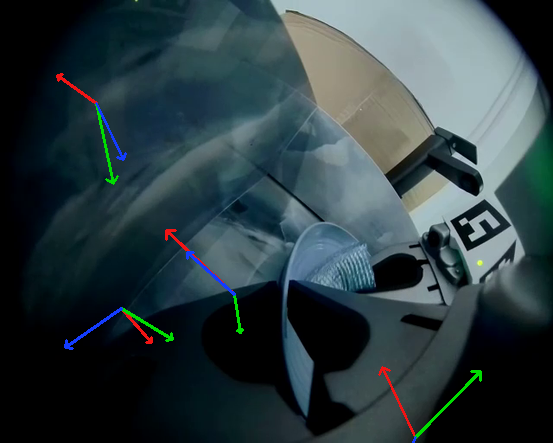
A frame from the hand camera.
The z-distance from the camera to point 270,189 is 8 inches.
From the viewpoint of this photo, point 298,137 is 6 inches away.
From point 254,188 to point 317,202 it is 4 inches.
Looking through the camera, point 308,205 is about 9 inches away.
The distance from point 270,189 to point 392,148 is 12 inches.
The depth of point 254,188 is 7 inches.
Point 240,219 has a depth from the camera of 5 inches.
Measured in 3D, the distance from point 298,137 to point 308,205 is 4 inches.
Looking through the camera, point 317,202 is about 8 inches away.
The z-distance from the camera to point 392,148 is 9 inches.
